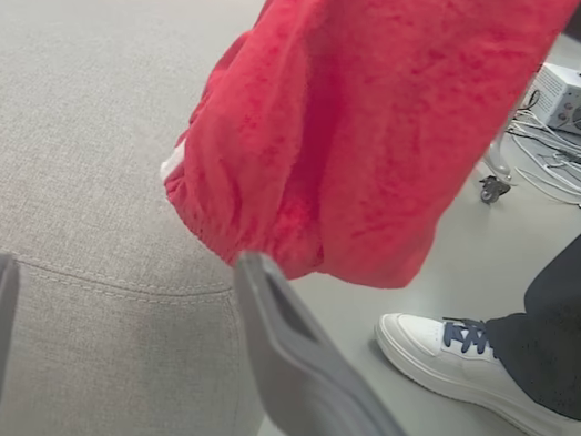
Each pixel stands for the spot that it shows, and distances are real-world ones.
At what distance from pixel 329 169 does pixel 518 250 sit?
1.097 meters

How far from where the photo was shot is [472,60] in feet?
0.592

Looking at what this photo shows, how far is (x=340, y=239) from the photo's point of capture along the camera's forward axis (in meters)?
0.207

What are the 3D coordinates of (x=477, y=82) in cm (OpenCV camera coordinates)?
(5.4, -4.1, 18.3)

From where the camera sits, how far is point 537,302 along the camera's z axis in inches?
28.57

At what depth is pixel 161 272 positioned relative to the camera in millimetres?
305

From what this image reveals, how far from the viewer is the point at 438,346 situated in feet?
2.560

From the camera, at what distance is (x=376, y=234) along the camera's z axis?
20.4 cm

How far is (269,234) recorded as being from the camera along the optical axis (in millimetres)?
209

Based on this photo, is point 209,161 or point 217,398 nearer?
point 209,161

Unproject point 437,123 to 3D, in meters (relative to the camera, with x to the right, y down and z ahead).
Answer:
(0.044, -0.030, 0.188)

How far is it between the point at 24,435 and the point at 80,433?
0.126 ft

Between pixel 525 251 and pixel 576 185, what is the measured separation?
46.1 cm

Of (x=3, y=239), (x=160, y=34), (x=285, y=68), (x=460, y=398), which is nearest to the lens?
(x=285, y=68)

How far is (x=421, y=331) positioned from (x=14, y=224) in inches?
24.32

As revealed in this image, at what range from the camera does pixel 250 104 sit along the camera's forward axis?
0.186 m

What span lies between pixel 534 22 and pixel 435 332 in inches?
26.17

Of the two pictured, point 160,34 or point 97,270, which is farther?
point 160,34

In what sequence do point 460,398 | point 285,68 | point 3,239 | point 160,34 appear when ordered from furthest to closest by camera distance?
point 460,398 → point 160,34 → point 3,239 → point 285,68

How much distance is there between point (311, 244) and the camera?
0.212 meters

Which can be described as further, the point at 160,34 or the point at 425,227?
the point at 160,34

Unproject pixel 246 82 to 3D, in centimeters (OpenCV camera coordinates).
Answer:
(-1.4, -4.5, 18.5)

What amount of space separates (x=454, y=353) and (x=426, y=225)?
0.613m
